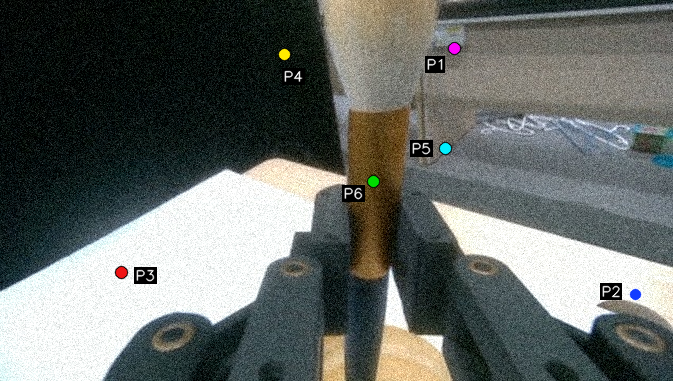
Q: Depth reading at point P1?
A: 1533 millimeters
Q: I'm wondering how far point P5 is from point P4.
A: 1216 millimeters
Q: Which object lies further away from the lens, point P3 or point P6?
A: point P3
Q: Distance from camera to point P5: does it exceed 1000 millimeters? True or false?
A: true
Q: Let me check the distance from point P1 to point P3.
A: 1557 millimeters
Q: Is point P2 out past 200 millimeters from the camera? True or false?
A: true
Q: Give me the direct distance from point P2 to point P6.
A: 338 millimeters
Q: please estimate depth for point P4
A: 1170 millimeters
